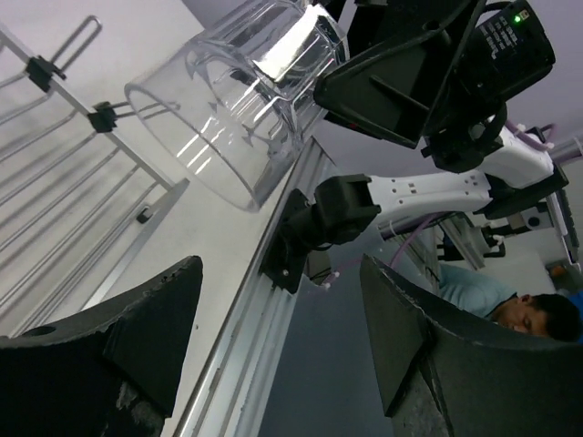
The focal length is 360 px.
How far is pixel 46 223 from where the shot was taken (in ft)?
1.04

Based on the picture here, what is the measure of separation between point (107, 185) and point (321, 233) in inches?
11.04

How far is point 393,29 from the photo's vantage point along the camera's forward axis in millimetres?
225

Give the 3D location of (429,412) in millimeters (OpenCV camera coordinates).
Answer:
(29, 43, 78)

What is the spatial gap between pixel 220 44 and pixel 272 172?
60mm

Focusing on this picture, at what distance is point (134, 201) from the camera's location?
15.60 inches

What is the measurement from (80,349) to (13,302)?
28.0cm

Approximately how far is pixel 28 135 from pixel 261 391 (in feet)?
1.20

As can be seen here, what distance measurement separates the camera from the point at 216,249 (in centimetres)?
46.0

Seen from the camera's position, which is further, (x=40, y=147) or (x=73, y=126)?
(x=73, y=126)

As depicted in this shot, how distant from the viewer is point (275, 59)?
6.19 inches

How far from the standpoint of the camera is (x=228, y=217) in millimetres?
500

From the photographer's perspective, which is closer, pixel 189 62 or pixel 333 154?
pixel 189 62

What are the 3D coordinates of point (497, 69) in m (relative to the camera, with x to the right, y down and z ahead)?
(0.150, -0.114, 0.263)

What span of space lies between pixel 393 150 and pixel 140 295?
0.74m

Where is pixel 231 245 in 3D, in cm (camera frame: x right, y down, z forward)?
(-8.9, 3.3, 48.5)

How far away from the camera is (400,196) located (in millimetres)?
507

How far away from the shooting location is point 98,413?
0.07 metres

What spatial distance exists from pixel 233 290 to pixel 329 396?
0.695ft

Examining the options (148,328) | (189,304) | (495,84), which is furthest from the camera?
(495,84)

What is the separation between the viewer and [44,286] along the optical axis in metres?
0.30

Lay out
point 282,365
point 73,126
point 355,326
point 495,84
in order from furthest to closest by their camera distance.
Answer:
point 355,326
point 282,365
point 73,126
point 495,84

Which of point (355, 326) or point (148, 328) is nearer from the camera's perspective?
point (148, 328)
